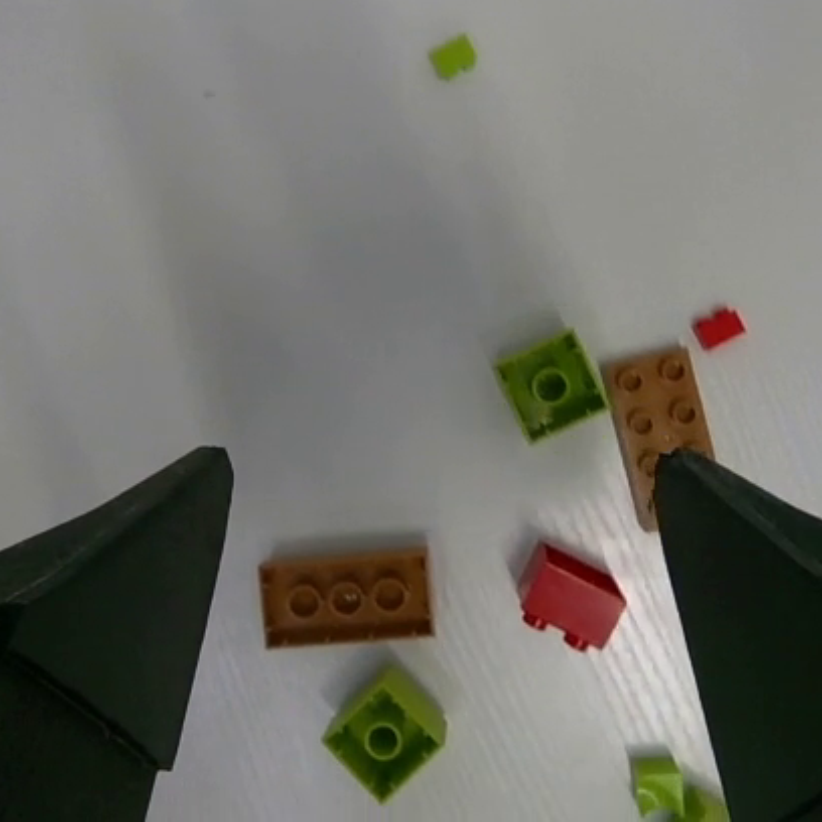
Determine if the brown brick at 353,599 is positioned left of the end effector. (Y/N)
Answer:
Y
how far is the large red lego at 569,595 off the gripper centerline, left or right?
Answer:
From here, 4.2 cm right.
The brown brick at 353,599: how far in front of the fingers, along the direction the hand points?
Answer:
Around 4.3 cm to go.
